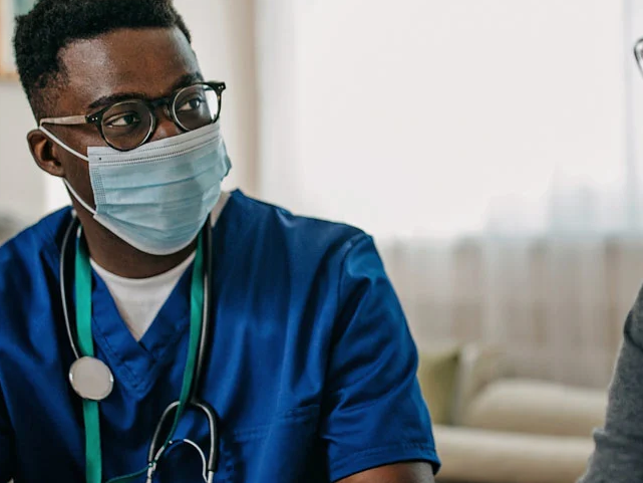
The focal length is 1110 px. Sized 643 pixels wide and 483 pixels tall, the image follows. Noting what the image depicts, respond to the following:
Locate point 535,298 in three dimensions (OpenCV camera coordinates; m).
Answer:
(0.74, 0.20, 3.77)

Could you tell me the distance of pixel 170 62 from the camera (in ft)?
4.79

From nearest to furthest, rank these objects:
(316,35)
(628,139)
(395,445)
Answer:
(395,445) → (628,139) → (316,35)

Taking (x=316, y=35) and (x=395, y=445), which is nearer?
(x=395, y=445)

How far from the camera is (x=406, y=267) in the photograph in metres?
4.01

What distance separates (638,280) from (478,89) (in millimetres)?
848

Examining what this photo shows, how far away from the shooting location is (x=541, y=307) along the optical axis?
3.76m

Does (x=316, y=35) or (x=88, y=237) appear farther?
(x=316, y=35)

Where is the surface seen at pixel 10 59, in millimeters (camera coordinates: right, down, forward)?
(-963, -562, 3531)

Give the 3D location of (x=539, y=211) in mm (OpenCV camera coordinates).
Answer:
(740, -102, 3730)

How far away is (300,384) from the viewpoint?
138 centimetres

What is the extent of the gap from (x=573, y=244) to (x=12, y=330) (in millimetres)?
2518

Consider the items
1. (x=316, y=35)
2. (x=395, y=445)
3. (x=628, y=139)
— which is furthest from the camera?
(x=316, y=35)

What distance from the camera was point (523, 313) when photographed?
3787 millimetres

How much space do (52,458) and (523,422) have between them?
1.77 metres

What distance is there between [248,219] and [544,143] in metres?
2.32

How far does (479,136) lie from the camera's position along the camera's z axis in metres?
3.79

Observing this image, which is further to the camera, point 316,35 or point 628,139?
point 316,35

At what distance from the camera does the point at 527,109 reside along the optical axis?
368 centimetres

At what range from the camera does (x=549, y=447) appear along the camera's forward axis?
262 centimetres

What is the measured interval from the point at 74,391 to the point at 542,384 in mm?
2283

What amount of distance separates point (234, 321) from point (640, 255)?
2381 mm

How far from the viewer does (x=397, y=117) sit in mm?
3975
